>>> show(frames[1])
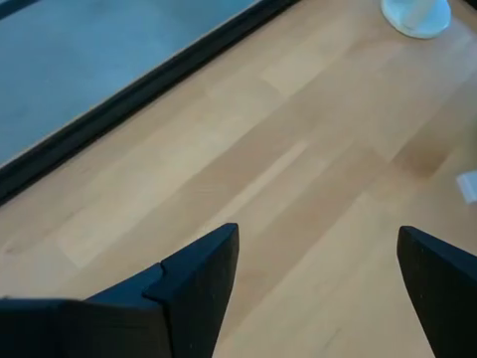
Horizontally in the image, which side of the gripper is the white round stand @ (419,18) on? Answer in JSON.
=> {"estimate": "right"}
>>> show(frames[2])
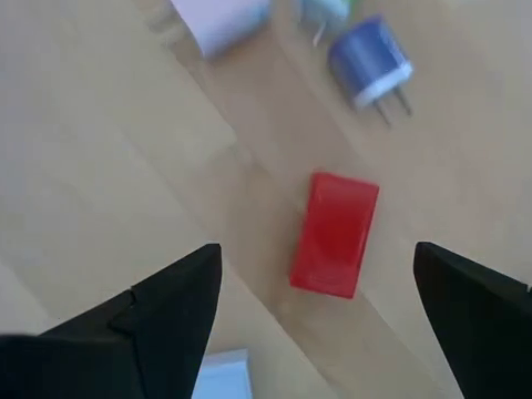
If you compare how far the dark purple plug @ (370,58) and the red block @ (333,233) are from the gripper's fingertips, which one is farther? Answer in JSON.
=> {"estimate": "dark purple plug"}
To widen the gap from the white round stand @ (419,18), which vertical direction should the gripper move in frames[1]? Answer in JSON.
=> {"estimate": "down"}
